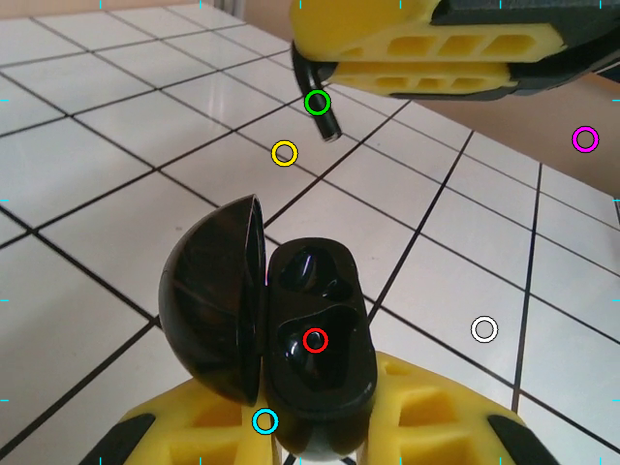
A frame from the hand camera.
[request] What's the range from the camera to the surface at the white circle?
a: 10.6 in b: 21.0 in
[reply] a
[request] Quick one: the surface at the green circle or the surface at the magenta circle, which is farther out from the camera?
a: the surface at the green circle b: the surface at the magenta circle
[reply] b
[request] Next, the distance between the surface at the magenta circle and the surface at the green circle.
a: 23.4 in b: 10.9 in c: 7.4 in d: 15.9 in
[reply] a
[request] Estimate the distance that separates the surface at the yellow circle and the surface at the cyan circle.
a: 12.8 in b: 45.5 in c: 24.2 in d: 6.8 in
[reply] a
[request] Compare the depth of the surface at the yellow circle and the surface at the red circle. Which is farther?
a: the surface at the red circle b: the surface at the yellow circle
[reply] b
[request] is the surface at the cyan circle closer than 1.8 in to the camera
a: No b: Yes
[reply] a
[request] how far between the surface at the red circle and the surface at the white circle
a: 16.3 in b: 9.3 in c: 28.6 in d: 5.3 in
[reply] b
